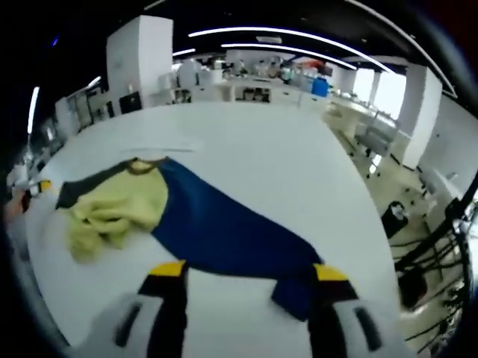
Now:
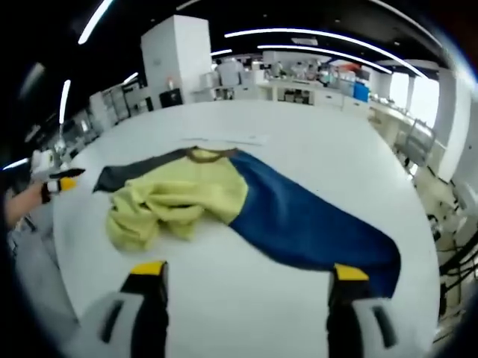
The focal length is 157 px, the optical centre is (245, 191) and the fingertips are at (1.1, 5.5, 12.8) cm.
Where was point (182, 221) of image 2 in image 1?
[114, 233]
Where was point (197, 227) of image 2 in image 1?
[127, 236]
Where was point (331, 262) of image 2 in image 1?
[241, 267]
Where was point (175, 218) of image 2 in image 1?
[109, 231]
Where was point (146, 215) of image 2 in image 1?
[88, 229]
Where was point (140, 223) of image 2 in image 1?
[86, 236]
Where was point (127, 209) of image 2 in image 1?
[75, 224]
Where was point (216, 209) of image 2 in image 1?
[139, 220]
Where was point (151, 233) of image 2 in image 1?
[94, 244]
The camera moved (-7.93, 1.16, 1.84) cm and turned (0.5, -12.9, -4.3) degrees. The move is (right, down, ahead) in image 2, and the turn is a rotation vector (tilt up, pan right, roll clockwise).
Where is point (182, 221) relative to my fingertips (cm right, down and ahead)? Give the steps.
Same point in image 1: (114, 233)
Lens distortion: too large to triangulate
Depth ~ 20.8 cm
Right of the camera ~ -9.0 cm
Down from the camera ~ 4.3 cm
Offset = (right, down, depth) - fingertips = (-9.0, 4.3, 20.8) - (1.1, 5.5, 12.8) = (-10.1, -1.2, 8.0) cm
Between the fingers? no
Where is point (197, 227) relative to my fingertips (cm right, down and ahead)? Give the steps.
Same point in image 1: (127, 236)
Lens distortion: too large to triangulate
Depth ~ 21.5 cm
Right of the camera ~ -7.0 cm
Down from the camera ~ 5.1 cm
Offset = (right, down, depth) - fingertips = (-7.0, 5.1, 21.5) - (1.1, 5.5, 12.8) = (-8.1, -0.4, 8.7) cm
Between the fingers? no
